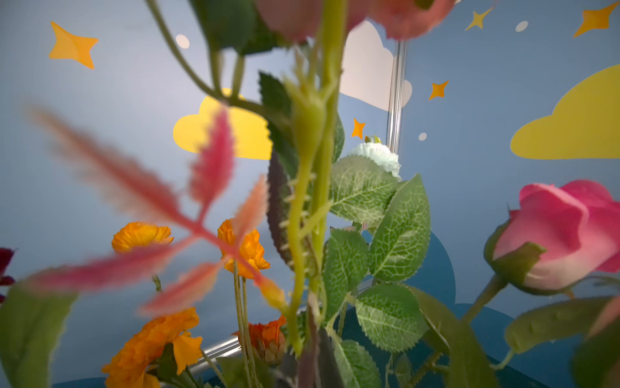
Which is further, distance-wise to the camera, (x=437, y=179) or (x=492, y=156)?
(x=437, y=179)

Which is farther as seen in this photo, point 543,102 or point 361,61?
point 361,61

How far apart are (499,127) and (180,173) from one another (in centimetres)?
77.5

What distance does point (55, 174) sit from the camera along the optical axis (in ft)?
1.039

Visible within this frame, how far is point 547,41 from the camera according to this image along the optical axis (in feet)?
1.615

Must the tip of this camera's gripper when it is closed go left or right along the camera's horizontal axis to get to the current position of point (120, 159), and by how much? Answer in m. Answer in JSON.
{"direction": "left", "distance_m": 0.304}

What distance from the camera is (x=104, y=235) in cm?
35.8

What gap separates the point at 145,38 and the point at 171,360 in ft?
1.463

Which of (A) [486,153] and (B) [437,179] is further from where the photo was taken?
(B) [437,179]

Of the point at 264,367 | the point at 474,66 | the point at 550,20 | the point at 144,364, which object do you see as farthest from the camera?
the point at 474,66

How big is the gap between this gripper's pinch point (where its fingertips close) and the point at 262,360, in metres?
0.144

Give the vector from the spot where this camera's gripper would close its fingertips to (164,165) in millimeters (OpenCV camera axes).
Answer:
(-256, -127, 298)

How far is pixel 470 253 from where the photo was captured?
641 mm

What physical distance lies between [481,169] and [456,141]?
104 millimetres

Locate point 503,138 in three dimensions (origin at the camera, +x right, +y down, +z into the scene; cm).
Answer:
(51.7, -17.5, 56.5)

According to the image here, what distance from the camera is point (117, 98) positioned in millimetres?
344

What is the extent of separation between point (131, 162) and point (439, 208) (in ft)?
2.623

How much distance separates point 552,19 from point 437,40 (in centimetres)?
24.4

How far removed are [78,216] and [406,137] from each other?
86.3 centimetres

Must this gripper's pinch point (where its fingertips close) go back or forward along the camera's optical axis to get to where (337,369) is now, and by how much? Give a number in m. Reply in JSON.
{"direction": "back", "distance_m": 0.024}

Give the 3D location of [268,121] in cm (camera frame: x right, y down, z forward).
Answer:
(-1.3, -2.9, 7.6)

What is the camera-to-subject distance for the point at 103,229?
0.356 meters

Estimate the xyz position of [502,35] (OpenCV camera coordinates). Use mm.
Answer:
(496, -414, 548)

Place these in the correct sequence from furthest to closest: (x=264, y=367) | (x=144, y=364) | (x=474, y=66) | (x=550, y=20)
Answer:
1. (x=474, y=66)
2. (x=550, y=20)
3. (x=264, y=367)
4. (x=144, y=364)

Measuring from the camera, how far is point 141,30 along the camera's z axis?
350 mm

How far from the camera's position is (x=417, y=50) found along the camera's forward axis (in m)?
0.710

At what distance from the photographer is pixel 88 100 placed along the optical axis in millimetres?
326
